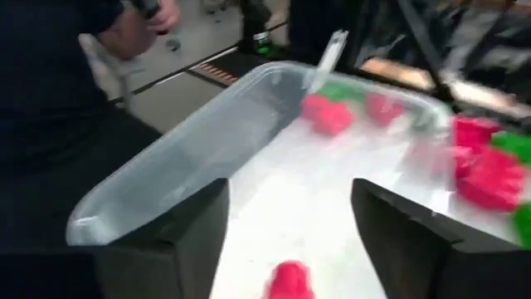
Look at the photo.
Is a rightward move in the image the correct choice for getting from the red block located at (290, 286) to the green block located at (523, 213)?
yes
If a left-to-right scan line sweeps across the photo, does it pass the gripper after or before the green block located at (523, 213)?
before
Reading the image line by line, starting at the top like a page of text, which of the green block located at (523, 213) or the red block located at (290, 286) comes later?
the red block
